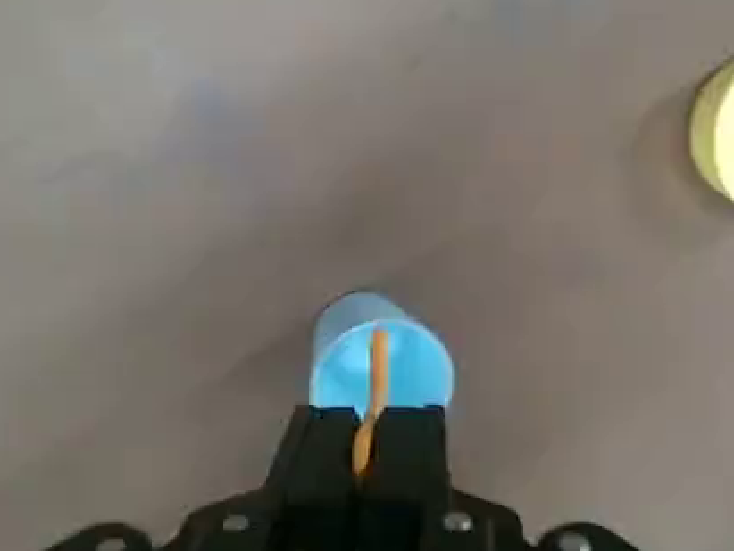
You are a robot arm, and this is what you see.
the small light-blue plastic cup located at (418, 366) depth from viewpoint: 15.9 in
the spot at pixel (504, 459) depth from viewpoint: 19.5 in
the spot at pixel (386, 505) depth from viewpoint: 4.5 in
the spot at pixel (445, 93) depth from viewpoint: 16.5 in
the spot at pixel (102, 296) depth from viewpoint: 16.5 in
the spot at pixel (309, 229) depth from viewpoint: 16.8 in
